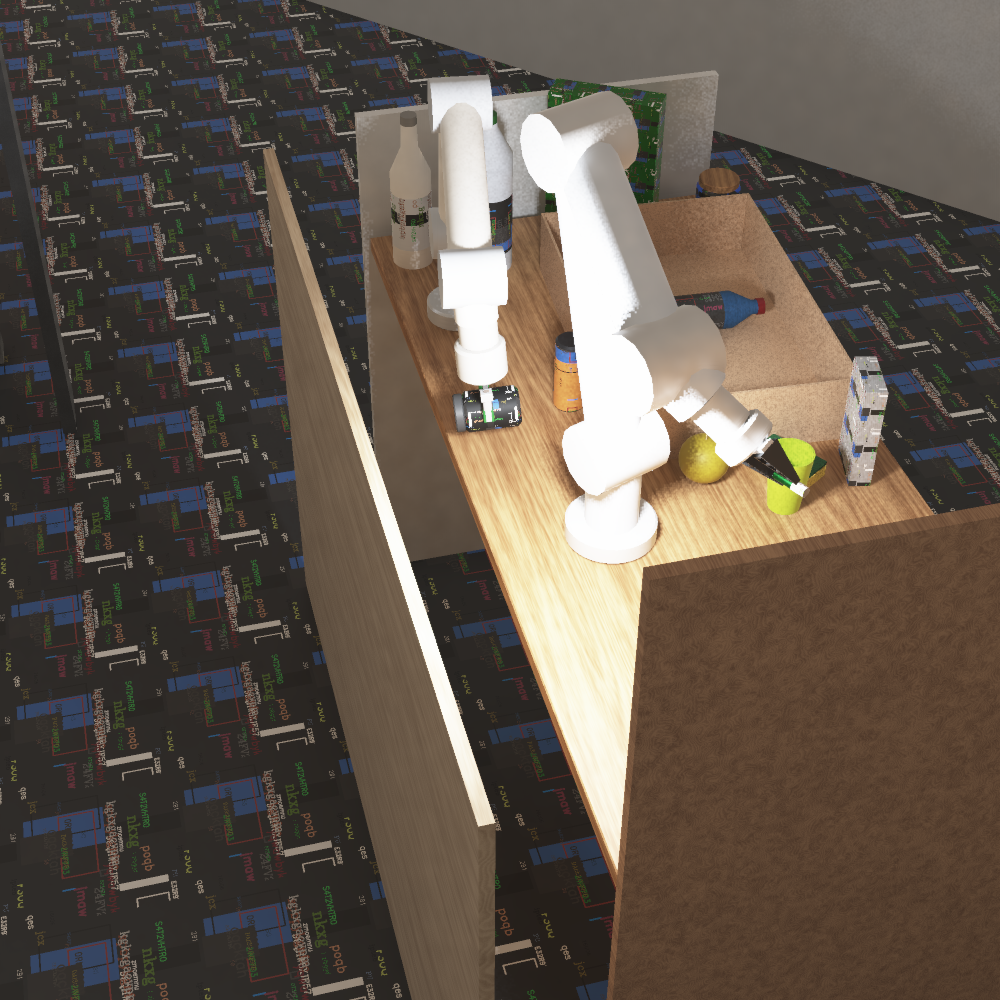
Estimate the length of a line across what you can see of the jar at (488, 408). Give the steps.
Physical span ≈ 10.5 cm
Edges: (454, 413), (519, 404)
Span in the image = √((519 − 454)² + (413 − 404)²) = 66 px
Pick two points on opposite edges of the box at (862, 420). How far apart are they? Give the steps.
Physical span ≈ 20.7 cm
Edges: (851, 485), (874, 357)
Span in the image = √((874 − 851)² + (485 − 357)²) = 130 px
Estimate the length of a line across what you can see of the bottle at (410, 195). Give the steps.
Physical span ≈ 30.5 cm
Edges: (409, 111), (412, 268)
Span in the image = √((412 − 409)² + (268 − 111)²) = 157 px
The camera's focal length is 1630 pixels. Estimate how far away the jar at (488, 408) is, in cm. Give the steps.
Distance from the camera = focal length × physical span ÷ span in the image = 1630 × 10.5 ÷ 66 = 259.3 cm
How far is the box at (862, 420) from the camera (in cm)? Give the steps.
Distance from the camera = focal length × physical span ÷ span in the image = 1630 × 20.7 ÷ 130 = 259.5 cm
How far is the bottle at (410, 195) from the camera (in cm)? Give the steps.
Distance from the camera = focal length × physical span ÷ span in the image = 1630 × 30.5 ÷ 157 = 316.7 cm
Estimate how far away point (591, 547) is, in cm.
245.0
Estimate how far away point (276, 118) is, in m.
5.421
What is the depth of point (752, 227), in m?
3.062
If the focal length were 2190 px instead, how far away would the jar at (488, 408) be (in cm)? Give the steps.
Distance from the camera = focal length × physical span ÷ span in the image = 2190 × 10.5 ÷ 66 = 348.4 cm
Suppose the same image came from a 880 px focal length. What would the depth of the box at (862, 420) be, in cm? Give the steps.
Distance from the camera = focal length × physical span ÷ span in the image = 880 × 20.7 ÷ 130 = 140.1 cm
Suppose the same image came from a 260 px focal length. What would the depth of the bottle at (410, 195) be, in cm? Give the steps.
Distance from the camera = focal length × physical span ÷ span in the image = 260 × 30.5 ÷ 157 = 50.5 cm
